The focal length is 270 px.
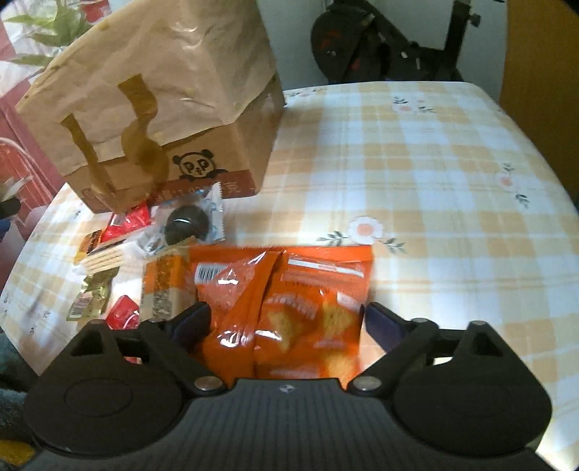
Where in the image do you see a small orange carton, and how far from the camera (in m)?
[163, 286], 0.188 m

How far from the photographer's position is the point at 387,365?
6.2 centimetres

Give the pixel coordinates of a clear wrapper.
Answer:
(190, 221)

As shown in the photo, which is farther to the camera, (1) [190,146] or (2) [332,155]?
(2) [332,155]

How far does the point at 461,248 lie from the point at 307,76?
1.563 meters

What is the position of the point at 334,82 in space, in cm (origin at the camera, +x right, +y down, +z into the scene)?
(25.8, -85.5, 127.9)

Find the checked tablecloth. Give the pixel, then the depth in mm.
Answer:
(434, 181), 224 mm

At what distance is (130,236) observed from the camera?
238 millimetres

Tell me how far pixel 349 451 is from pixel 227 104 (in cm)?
21.9

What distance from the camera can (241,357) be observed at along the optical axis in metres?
0.102

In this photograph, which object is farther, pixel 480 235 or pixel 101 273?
pixel 101 273

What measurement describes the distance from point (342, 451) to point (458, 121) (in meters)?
0.375

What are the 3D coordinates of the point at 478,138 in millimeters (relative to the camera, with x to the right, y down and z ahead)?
(230, -122, 248)

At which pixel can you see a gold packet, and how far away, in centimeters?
(92, 294), 23.5 centimeters

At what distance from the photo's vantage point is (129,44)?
13.7 cm

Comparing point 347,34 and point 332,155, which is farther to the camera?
point 347,34

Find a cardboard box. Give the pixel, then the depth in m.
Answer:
(174, 91), 0.176 m

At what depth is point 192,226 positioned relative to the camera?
0.234 m

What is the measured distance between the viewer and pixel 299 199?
251 mm

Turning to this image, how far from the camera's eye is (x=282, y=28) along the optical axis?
1.126 meters

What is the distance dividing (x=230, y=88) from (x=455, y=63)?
1.014 metres

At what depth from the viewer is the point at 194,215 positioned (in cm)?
23.8
